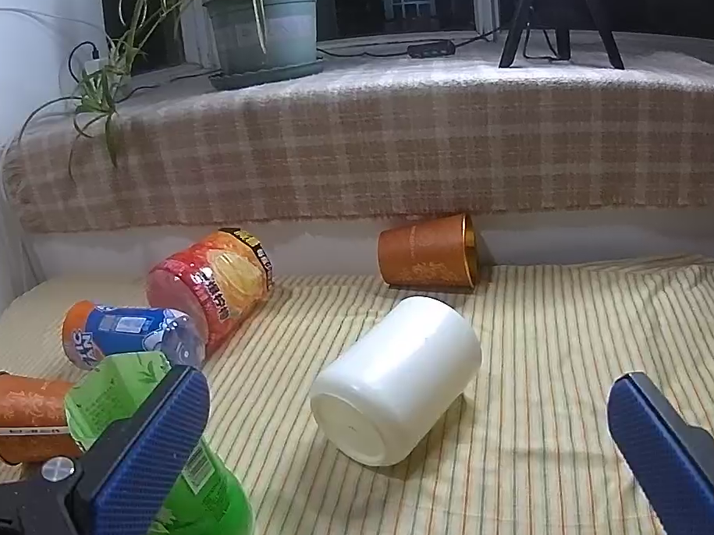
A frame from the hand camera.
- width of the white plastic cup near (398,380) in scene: 7.0cm
